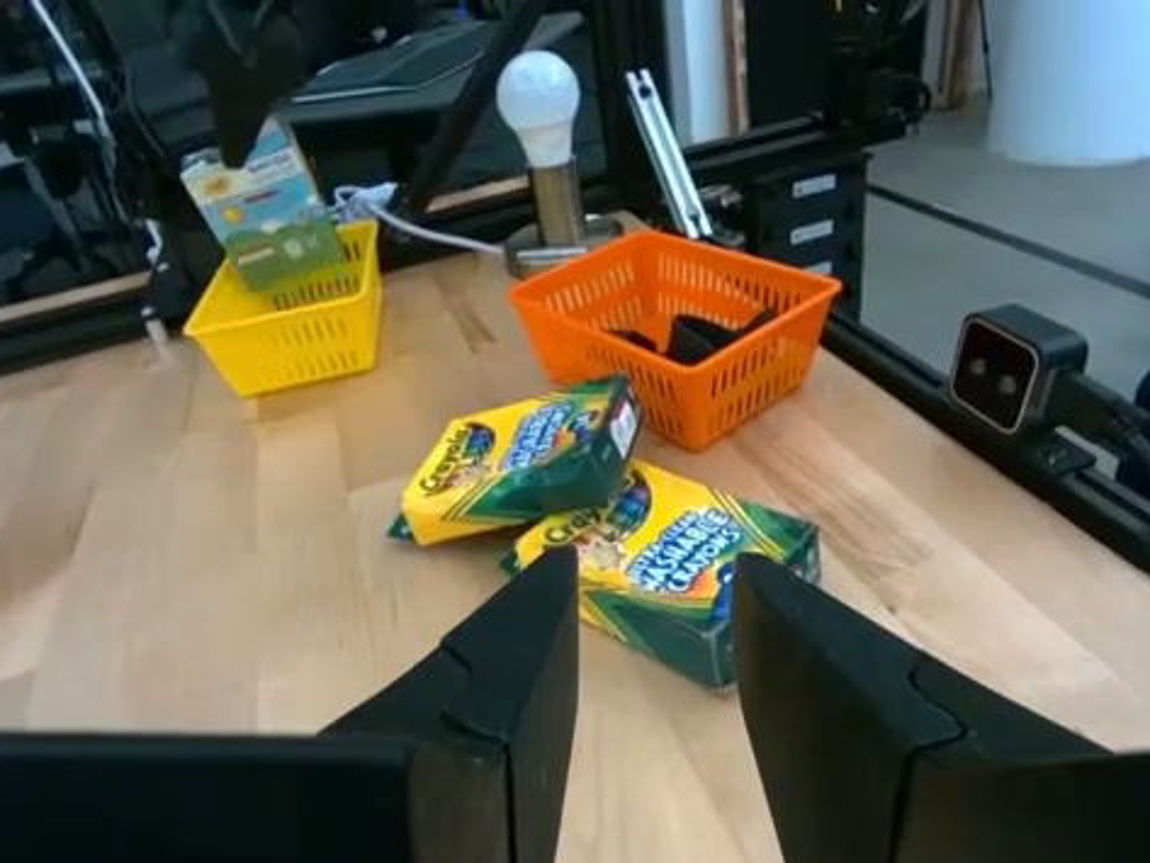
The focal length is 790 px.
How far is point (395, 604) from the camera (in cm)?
33.5
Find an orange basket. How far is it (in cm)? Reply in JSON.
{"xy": [657, 278], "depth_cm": 49.7}
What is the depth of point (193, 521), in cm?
40.9
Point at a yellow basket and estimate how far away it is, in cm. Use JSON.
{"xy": [285, 341], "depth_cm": 49.2}
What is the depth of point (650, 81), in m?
0.640
